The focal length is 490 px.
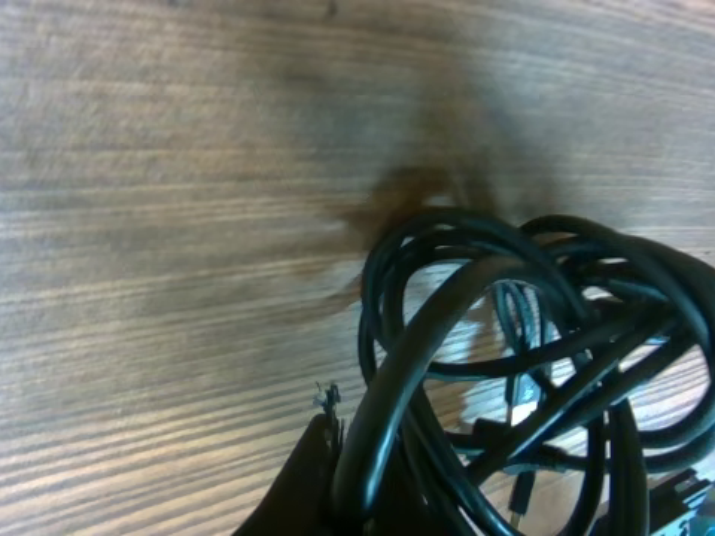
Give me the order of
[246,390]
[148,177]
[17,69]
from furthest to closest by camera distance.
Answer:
[246,390]
[148,177]
[17,69]

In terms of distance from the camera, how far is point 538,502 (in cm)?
32.1

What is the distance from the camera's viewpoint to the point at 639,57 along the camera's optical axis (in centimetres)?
18.2

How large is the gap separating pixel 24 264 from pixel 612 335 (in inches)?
5.98

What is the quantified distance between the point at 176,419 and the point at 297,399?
42mm

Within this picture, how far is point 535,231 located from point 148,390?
14.2 cm

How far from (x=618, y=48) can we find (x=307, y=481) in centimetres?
18.4

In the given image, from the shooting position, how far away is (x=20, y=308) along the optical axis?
0.12 m

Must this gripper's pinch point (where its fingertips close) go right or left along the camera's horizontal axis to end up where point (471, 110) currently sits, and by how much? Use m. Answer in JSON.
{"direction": "right", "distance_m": 0.039}

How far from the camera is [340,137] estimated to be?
13.7 centimetres

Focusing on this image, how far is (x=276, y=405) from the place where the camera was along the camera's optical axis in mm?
169

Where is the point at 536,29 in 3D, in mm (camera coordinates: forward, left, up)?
(154, -57, 76)

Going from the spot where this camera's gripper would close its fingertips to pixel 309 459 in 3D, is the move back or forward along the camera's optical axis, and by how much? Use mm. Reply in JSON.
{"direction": "back", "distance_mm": 22}

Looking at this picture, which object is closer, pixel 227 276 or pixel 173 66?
pixel 173 66

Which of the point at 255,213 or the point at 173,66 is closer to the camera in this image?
the point at 173,66

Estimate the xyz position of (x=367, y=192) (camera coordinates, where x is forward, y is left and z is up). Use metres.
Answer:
(0.149, -0.003, 0.023)

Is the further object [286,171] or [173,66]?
[286,171]

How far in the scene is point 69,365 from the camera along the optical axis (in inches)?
5.02

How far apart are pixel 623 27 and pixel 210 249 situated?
16.2cm

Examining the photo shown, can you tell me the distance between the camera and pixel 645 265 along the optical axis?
138 millimetres

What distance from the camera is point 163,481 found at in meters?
0.16

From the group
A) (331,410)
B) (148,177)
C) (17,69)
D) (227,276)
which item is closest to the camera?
(17,69)

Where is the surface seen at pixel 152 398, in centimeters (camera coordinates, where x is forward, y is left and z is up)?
(14.4, 6.2, -3.9)

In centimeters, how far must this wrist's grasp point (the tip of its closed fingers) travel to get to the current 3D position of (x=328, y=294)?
6.9

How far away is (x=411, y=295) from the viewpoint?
17.7cm

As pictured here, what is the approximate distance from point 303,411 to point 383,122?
0.10 m

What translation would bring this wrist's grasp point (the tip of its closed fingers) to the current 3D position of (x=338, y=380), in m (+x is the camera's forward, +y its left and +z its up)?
(0.084, 0.004, -0.008)
